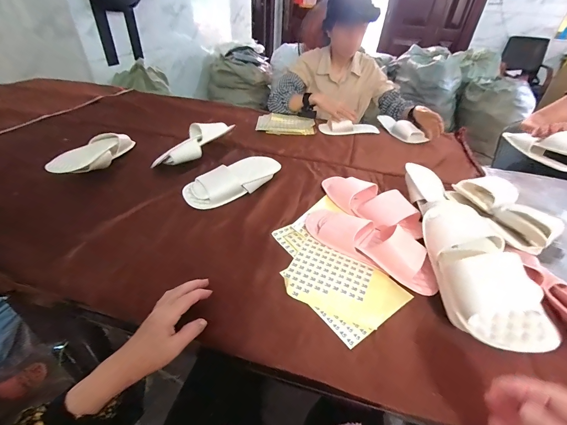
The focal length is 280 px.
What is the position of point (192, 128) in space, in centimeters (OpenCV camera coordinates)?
(-25.7, -23.7, 78.1)

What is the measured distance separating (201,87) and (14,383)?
233.9cm

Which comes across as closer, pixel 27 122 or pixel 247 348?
pixel 247 348

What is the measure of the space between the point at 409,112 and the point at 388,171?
1.498 feet

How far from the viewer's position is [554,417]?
0.227m

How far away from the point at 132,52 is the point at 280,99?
49.62 inches

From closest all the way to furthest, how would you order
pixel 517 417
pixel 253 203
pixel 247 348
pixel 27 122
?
pixel 517 417, pixel 247 348, pixel 253 203, pixel 27 122

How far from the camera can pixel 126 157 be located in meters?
0.836

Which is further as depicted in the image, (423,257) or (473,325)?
(423,257)

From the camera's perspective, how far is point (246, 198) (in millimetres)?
684

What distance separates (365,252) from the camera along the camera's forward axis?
1.619 feet

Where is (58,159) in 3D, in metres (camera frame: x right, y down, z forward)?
(-0.556, -0.132, 0.684)

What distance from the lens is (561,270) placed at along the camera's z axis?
0.693 metres

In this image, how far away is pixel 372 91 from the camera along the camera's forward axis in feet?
4.145

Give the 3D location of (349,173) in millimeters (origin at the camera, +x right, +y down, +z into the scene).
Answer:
(186, -111, 786)

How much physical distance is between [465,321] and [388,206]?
10.52 inches

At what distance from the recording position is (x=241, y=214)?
0.635 meters

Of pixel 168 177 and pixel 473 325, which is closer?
pixel 473 325

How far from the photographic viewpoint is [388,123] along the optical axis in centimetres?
105.5

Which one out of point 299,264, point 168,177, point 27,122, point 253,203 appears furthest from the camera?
point 27,122

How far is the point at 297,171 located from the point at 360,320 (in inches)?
18.73

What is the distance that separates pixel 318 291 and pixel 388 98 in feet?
3.536

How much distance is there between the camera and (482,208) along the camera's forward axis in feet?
1.884
